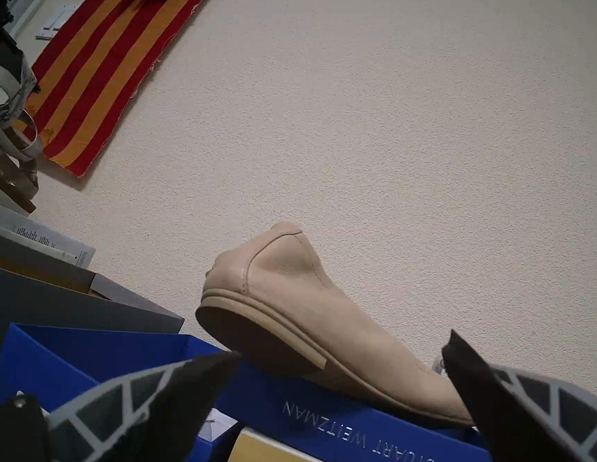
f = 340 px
estimated depth of point (x=567, y=309) - 45 cm
point (x=165, y=74) depth - 68 cm
point (x=595, y=2) depth estimate - 59 cm
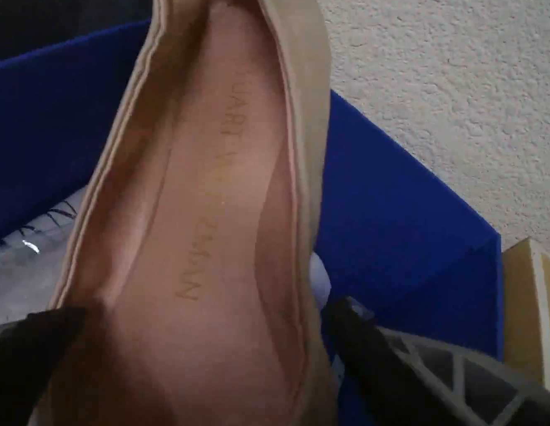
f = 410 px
estimated depth of point (x=41, y=205) - 15 cm
point (x=54, y=133) depth - 13 cm
point (x=427, y=201) depth estimate - 18 cm
